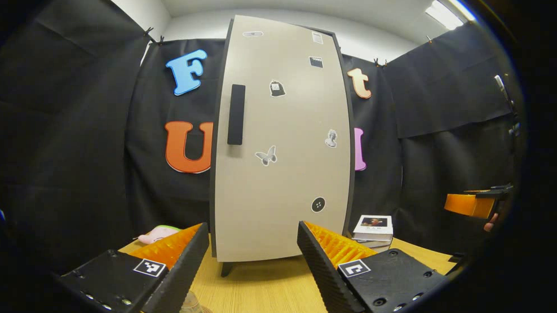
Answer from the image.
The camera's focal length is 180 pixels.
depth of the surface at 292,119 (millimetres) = 419
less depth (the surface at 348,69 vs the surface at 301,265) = surface at 301,265
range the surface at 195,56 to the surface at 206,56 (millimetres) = 66
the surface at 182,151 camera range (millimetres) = 792
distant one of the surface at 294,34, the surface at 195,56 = surface at 195,56
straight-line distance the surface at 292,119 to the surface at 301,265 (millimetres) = 543
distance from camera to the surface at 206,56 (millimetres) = 880
